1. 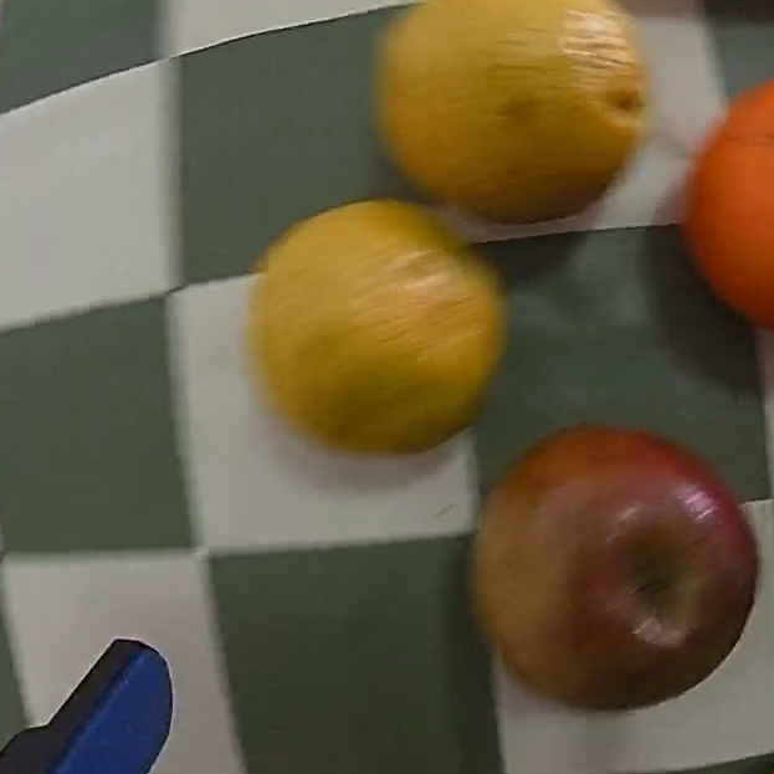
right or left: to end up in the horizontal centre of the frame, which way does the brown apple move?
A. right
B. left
B
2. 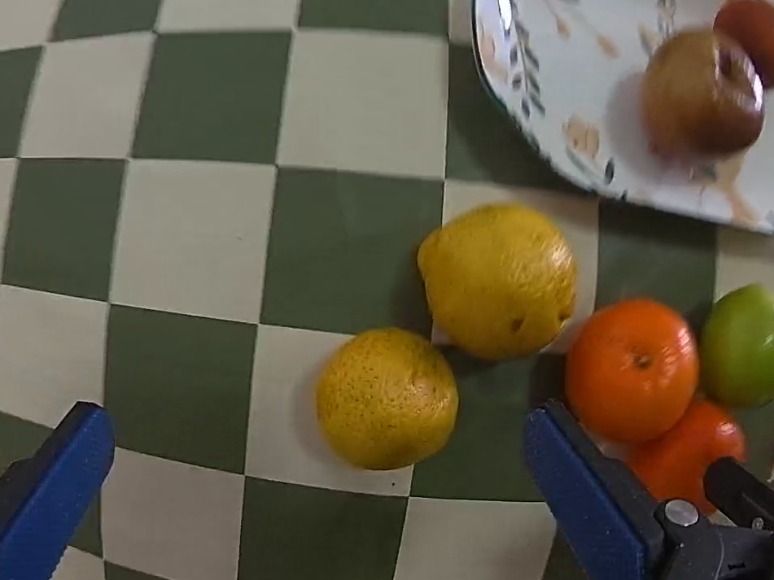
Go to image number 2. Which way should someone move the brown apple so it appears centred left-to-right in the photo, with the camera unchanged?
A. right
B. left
B
